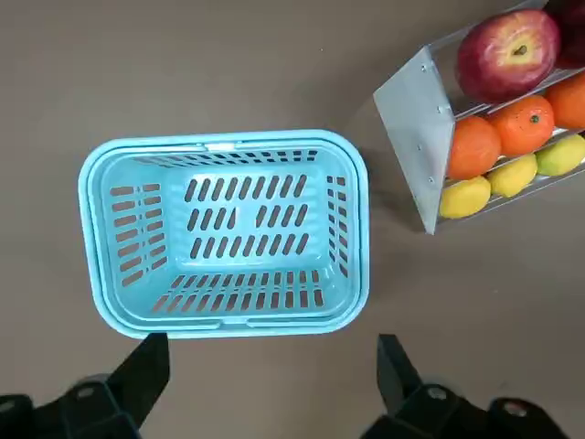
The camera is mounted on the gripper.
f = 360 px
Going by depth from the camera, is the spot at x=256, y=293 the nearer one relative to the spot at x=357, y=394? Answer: Yep.
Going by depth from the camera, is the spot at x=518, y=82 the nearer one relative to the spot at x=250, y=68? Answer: Yep.
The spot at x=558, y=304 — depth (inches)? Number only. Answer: 23.4
